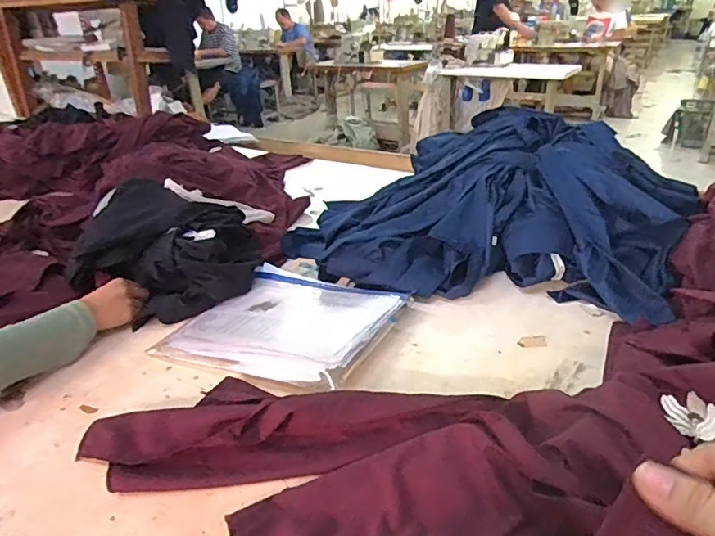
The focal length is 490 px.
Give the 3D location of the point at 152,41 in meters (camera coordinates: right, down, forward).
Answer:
(-0.803, -0.895, 1.960)

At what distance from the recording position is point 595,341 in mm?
682

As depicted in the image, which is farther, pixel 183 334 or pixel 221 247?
pixel 221 247

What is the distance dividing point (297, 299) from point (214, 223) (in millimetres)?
216

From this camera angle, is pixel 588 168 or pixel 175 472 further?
pixel 588 168

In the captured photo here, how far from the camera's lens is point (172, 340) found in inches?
30.08

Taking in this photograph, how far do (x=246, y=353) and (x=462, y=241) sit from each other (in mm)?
386

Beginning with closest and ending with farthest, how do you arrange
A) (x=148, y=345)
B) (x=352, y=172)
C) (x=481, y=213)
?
(x=148, y=345), (x=481, y=213), (x=352, y=172)

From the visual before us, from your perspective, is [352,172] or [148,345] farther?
[352,172]

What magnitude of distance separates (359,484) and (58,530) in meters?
0.29

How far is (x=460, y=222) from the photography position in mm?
860

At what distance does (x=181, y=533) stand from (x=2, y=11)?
8.487 ft

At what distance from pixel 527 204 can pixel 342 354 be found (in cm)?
42.8

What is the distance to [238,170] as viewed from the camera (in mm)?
1205

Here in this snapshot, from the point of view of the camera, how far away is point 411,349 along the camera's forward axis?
2.332 ft

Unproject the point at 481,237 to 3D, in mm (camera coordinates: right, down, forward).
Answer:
(213, -52, 834)

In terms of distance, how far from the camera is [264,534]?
1.543 feet

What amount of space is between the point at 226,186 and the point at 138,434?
70.7 centimetres

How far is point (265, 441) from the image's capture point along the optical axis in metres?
0.56

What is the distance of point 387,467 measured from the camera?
50.7 centimetres

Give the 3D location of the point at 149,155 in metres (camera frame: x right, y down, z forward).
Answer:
(-0.499, -0.272, 1.209)

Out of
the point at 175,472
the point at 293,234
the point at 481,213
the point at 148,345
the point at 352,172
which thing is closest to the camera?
the point at 175,472

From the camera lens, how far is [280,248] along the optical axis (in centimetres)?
98.9
